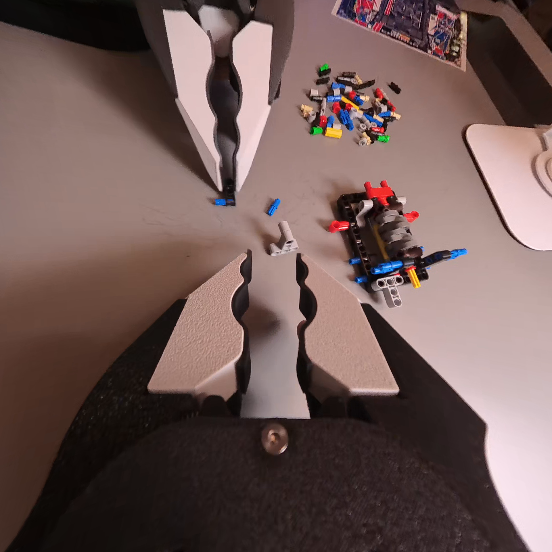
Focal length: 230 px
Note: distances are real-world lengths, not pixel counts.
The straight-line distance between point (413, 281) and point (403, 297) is 23 mm.
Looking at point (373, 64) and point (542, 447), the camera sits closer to point (542, 447).
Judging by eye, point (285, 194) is 205 mm from the camera.
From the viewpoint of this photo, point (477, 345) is 189 mm away.
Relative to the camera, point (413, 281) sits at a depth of 174 mm.
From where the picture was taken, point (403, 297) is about 192 mm away.
